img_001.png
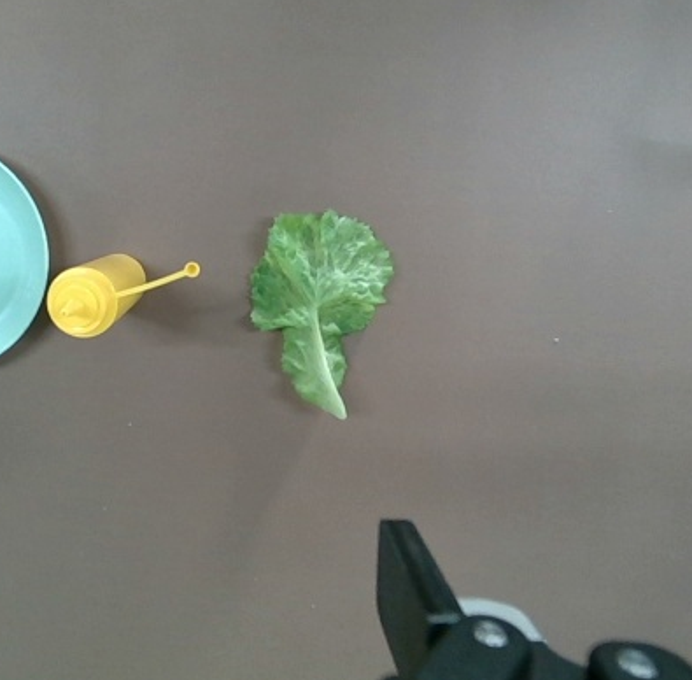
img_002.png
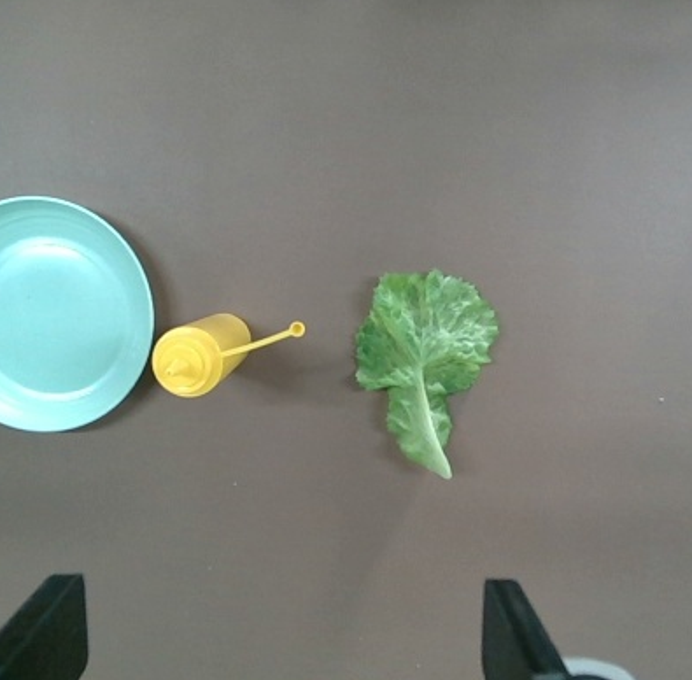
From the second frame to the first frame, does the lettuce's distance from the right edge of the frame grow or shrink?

grow

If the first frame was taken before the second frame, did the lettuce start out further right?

no

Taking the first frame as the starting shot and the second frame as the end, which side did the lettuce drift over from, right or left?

left

